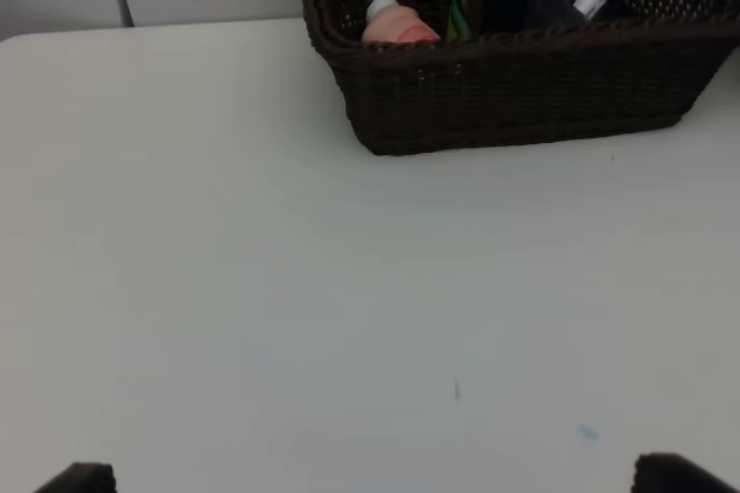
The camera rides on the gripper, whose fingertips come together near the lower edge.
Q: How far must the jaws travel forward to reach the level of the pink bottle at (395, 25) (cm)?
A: ~41.6cm
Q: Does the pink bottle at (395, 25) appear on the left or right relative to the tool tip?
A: right
